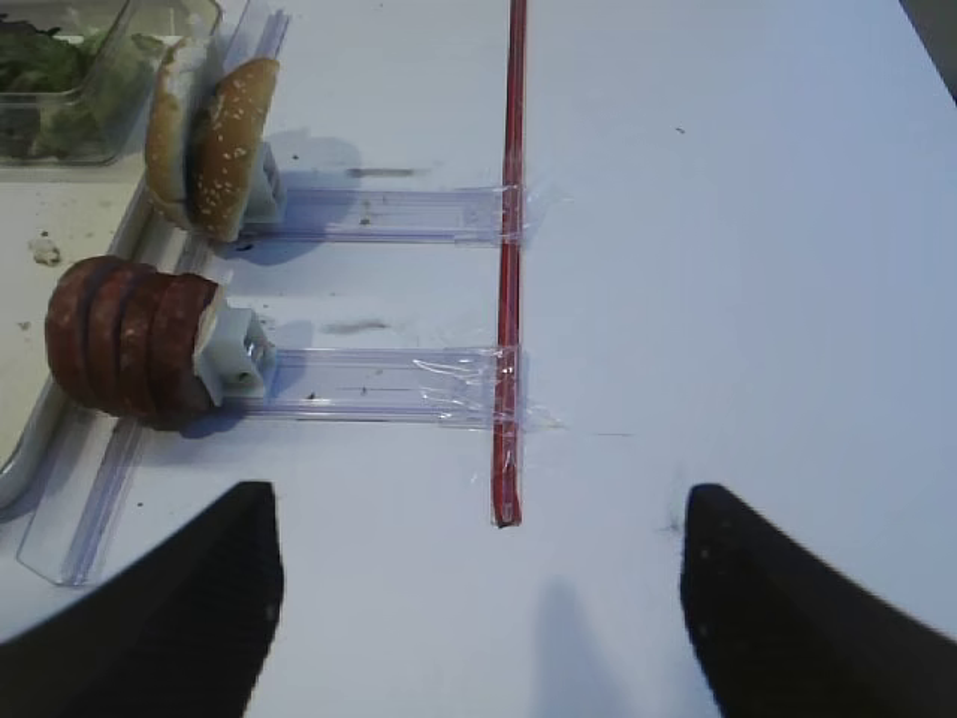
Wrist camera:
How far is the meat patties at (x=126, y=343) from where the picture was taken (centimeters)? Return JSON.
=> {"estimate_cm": 26.8}
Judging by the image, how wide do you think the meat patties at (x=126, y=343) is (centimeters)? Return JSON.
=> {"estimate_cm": 5.4}
